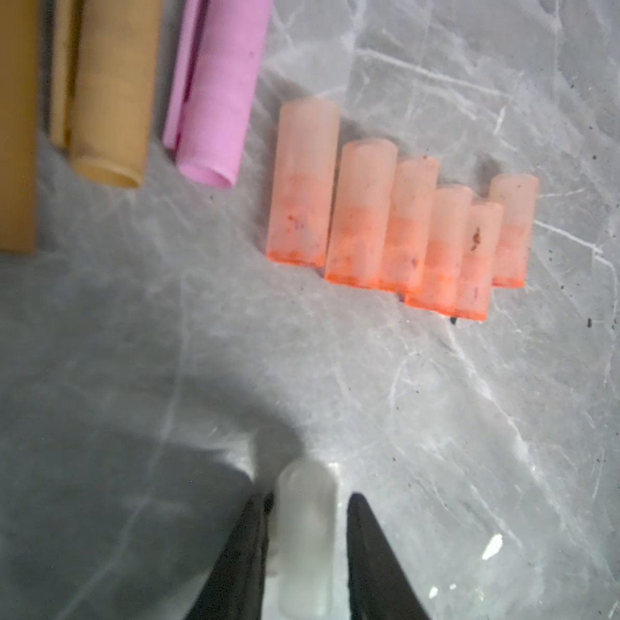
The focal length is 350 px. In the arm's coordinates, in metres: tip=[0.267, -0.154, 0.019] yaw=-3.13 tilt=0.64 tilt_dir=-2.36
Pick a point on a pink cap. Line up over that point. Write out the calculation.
Pink cap: pixel (215, 93)
Spot straight below the gripper: (312, 512)
Error right in the picture ≈ -0.026 m
Error up in the picture ≈ 0.095 m
Picture right, in the arm's axes = (cos(yaw), sin(yaw)) = (cos(-3.13), sin(-3.13)) = (-1.000, -0.012)
Picture up, in the arm's axes = (-sin(yaw), cos(yaw)) = (0.012, -1.000)
Move = error right * picture right + error up * picture up = -0.026 * (-1.000, -0.012) + 0.095 * (0.012, -1.000) = (0.027, -0.095) m
Target = tip + move = (0.267, -0.154) + (0.027, -0.095) = (0.294, -0.249) m
Length of the move = sqrt(0.027^2 + (-0.095)^2) = 0.099 m
Lined up to begin with (within 0.02 m)? 0.099 >= 0.02, so no
